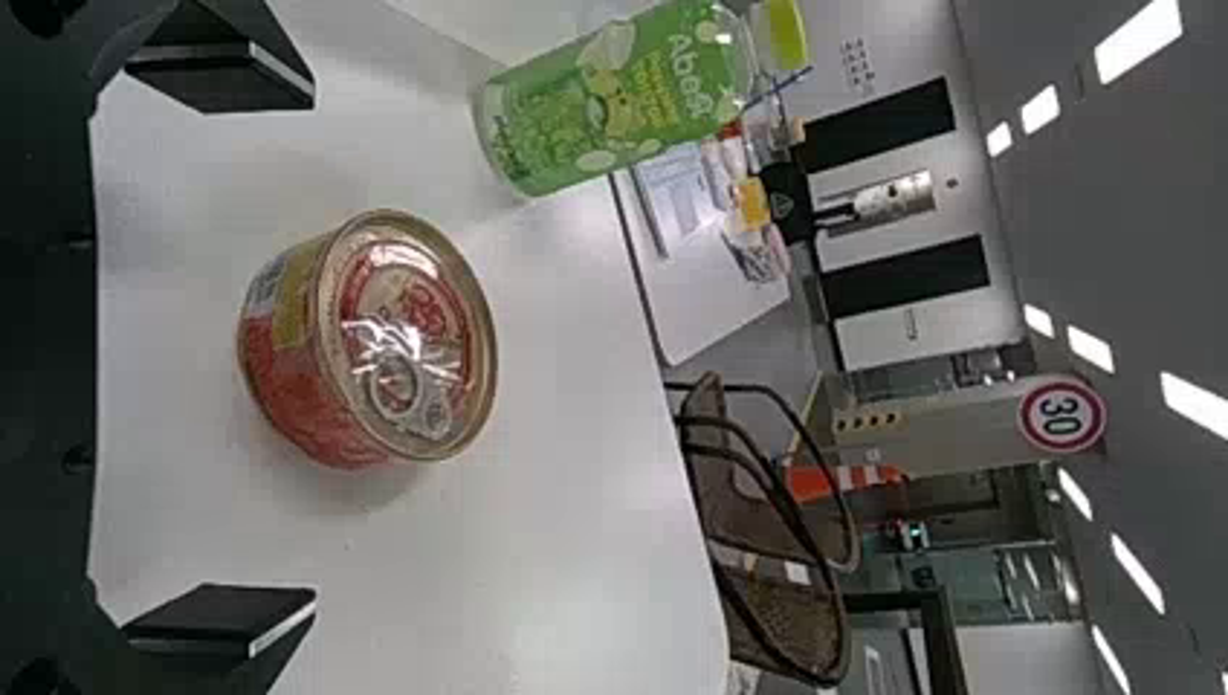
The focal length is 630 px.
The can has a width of 7.9 cm.
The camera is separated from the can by 17.2 cm.
